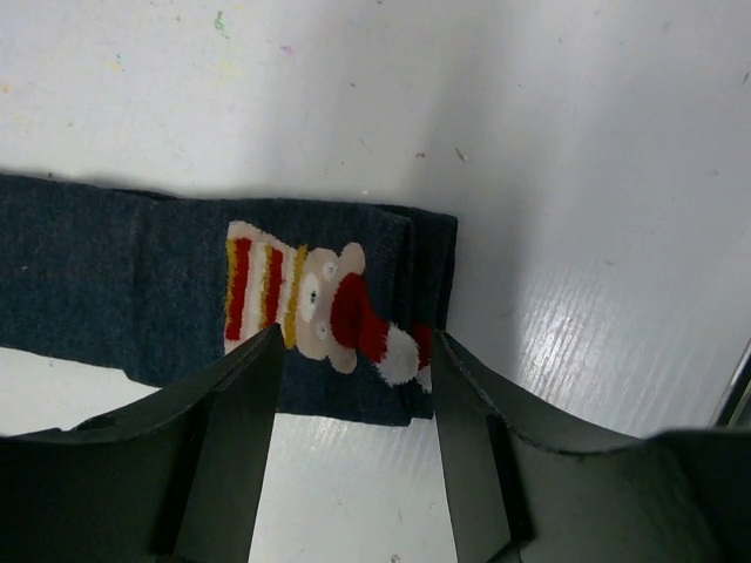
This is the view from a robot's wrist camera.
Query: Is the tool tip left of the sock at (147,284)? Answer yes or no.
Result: no
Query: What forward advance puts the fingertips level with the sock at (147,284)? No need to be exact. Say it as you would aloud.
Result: four centimetres
